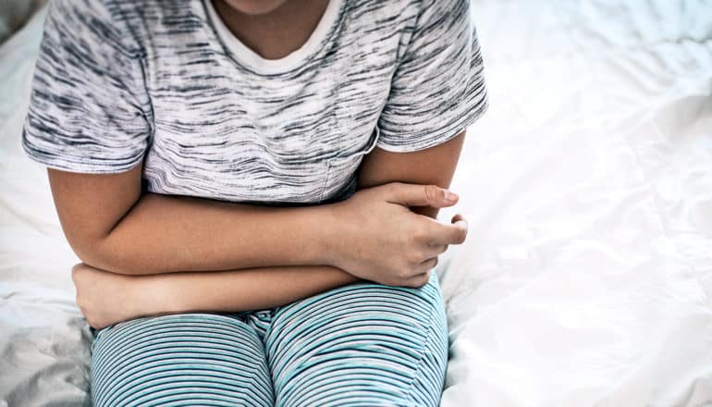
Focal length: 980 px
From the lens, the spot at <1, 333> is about 896 mm away.
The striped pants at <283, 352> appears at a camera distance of 874 mm.
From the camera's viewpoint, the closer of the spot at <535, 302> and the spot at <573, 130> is the spot at <535, 302>.
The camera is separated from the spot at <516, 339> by 895 mm.
